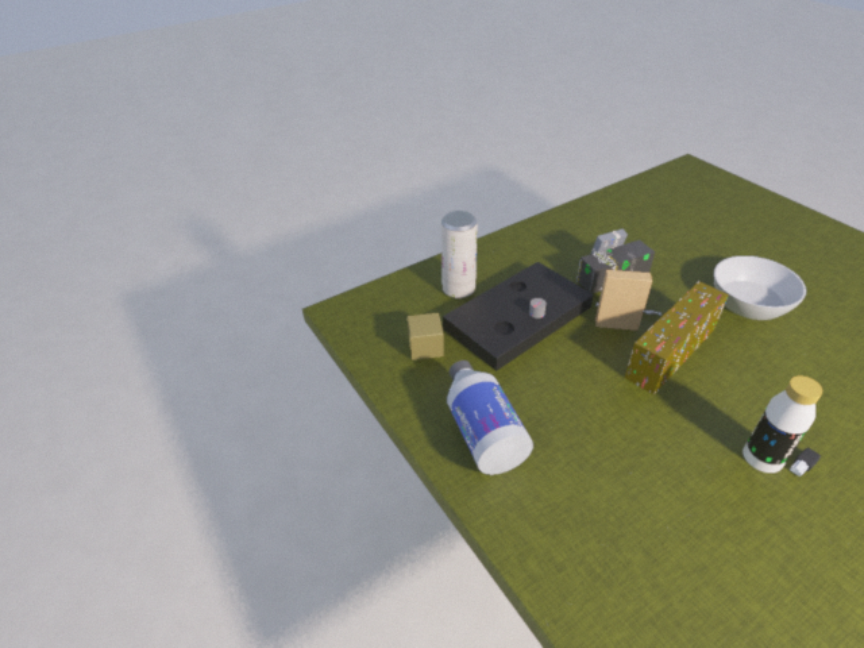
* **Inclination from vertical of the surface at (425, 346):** 0 degrees
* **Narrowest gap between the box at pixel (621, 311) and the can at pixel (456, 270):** 19 cm
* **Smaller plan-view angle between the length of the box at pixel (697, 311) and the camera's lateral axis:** 45 degrees
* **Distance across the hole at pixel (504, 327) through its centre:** 3 cm
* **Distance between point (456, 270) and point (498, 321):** 11 cm
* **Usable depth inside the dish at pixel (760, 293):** 4 cm
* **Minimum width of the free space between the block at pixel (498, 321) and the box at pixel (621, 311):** 2 cm
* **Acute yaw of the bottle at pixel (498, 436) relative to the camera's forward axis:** 18 degrees
